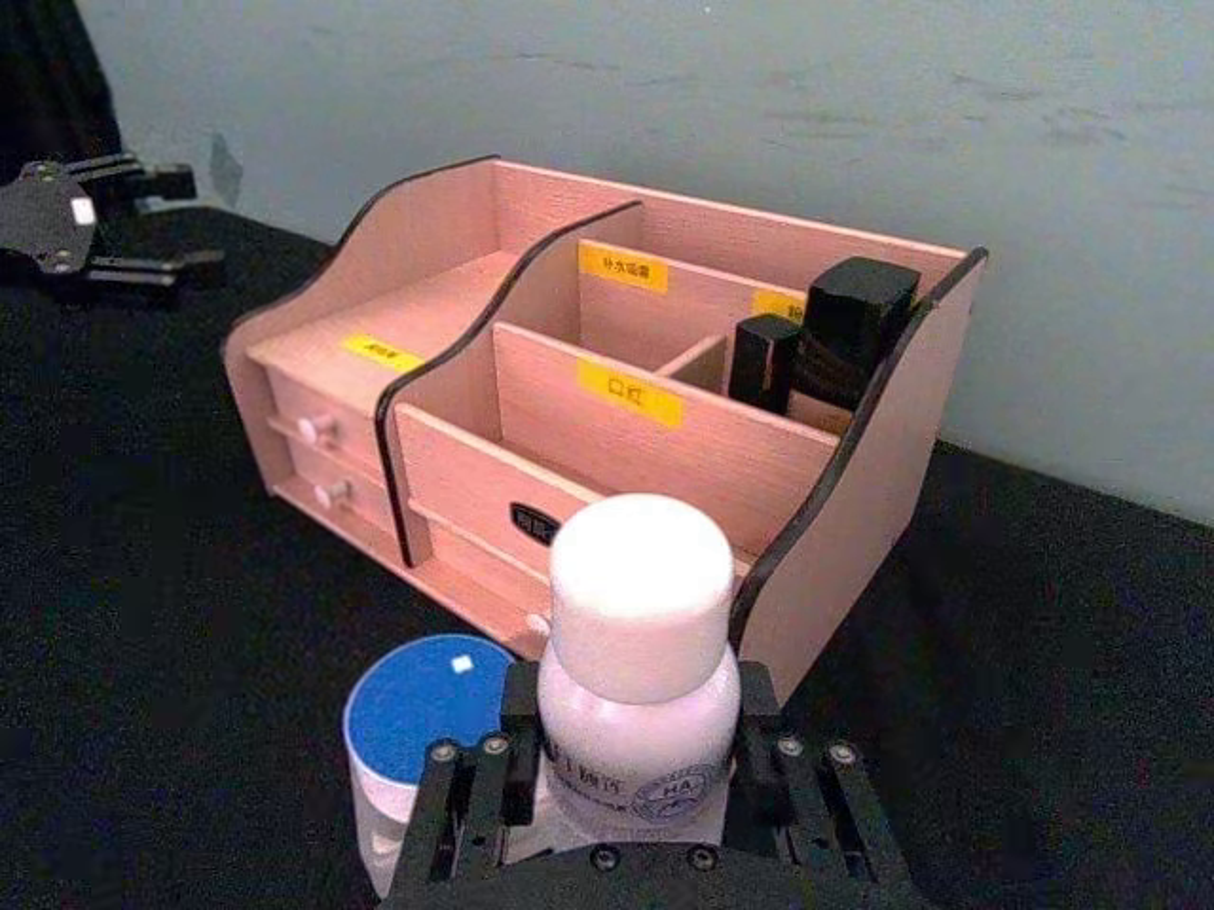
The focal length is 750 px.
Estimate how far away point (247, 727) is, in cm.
27.5
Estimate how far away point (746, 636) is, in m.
0.209
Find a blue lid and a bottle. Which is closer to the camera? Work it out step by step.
Blue lid: pixel (437, 691), depth ≈ 22.3 cm
Bottle: pixel (638, 668), depth ≈ 12.6 cm
Compare the depths: 12.6 < 22.3
Closer: bottle
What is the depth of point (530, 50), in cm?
49.1
